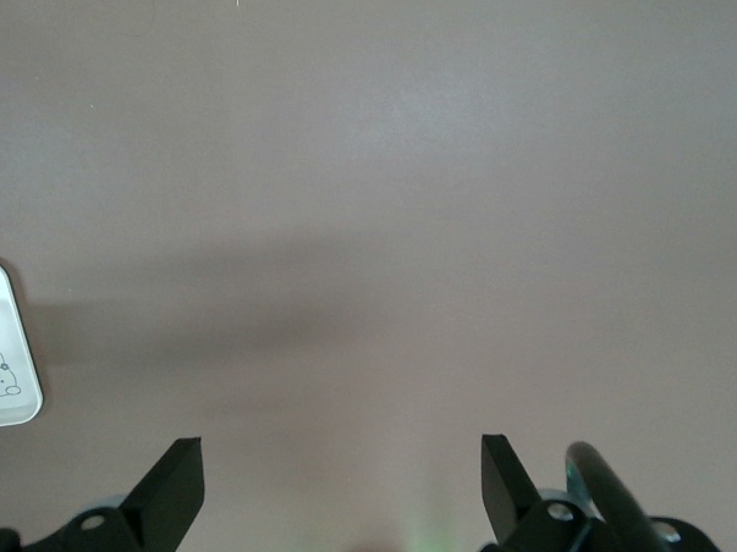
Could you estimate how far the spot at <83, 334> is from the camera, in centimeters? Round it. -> 60 cm from the camera.
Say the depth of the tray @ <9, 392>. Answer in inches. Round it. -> Close to 24 in.
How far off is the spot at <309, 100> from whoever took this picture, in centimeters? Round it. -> Close to 55 cm.
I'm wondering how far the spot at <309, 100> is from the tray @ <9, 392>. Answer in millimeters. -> Approximately 531 mm.
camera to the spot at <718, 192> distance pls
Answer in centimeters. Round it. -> Its depth is about 58 cm.
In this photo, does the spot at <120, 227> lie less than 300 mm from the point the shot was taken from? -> No.
